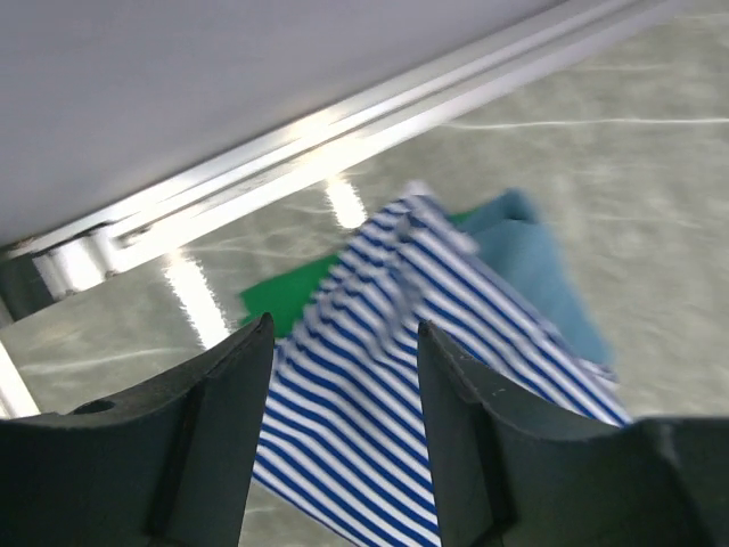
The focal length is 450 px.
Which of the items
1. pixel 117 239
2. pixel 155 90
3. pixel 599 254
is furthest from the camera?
pixel 599 254

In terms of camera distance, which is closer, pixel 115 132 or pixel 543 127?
pixel 115 132

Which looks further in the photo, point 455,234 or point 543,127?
point 543,127

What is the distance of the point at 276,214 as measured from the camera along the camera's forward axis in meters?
0.309

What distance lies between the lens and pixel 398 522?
27.0cm

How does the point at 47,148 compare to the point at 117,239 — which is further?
the point at 117,239

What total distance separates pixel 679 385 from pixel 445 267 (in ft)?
0.828

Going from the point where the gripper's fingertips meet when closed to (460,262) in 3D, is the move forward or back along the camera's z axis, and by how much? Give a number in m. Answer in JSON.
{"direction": "forward", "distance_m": 0.102}

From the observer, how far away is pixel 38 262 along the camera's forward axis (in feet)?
1.012

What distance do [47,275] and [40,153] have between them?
0.443 ft

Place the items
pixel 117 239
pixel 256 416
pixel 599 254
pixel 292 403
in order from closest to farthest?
1. pixel 256 416
2. pixel 292 403
3. pixel 117 239
4. pixel 599 254

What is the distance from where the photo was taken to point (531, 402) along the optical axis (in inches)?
3.21

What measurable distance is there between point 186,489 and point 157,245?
0.259 m

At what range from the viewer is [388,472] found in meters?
0.266

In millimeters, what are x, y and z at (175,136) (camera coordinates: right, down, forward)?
(-109, -82, 258)

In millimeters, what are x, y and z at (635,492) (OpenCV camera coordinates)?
(22, 18, 36)

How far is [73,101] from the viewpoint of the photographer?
0.182 m

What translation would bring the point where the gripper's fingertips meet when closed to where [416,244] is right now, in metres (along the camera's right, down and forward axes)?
(0.036, -0.036, 0.102)

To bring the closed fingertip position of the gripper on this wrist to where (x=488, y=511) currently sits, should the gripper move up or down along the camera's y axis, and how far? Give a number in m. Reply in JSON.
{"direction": "down", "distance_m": 0.017}

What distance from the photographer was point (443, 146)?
32.1cm

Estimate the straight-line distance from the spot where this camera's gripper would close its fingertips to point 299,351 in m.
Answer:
0.115

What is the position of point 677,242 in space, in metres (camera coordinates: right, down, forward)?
(0.250, -0.027, 0.350)

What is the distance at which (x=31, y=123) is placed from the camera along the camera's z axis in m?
0.183

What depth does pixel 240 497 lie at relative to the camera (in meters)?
0.112

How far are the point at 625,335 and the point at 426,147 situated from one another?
21.4cm

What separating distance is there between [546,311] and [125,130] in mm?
271

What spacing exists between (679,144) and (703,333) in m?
0.153
